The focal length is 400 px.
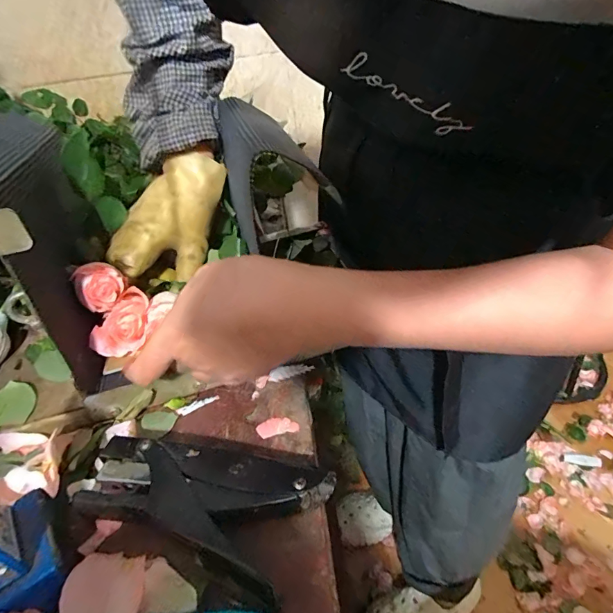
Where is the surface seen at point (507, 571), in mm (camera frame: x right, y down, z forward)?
(477, 627, 932)

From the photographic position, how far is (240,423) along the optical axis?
310 mm

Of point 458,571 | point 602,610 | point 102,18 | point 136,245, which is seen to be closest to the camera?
point 136,245

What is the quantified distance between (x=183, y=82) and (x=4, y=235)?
227 millimetres

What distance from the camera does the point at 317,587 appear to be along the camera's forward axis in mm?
215

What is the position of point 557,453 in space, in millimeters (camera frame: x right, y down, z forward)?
(718, 418, 1113)

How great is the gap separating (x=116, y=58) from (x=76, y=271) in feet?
3.25

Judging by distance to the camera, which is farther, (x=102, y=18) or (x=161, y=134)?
(x=102, y=18)

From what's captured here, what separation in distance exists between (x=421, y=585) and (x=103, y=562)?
0.83m

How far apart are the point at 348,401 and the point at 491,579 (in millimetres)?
643

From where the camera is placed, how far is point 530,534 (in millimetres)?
977

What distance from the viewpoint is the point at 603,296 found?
0.22 metres

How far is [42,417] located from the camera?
313mm

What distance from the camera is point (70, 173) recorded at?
37.2cm

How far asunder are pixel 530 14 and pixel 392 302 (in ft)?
0.46

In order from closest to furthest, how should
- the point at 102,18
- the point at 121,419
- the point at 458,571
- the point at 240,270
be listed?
the point at 240,270 < the point at 121,419 < the point at 458,571 < the point at 102,18

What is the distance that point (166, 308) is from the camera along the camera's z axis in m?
0.34

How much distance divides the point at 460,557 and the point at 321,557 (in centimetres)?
61.4

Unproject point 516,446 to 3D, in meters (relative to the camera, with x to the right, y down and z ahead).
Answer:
(0.281, 0.186, 0.524)

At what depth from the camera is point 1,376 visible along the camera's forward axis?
34.9 cm

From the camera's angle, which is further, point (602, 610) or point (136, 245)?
point (602, 610)

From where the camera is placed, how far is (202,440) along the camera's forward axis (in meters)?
0.30

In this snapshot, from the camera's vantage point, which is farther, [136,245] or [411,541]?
[411,541]
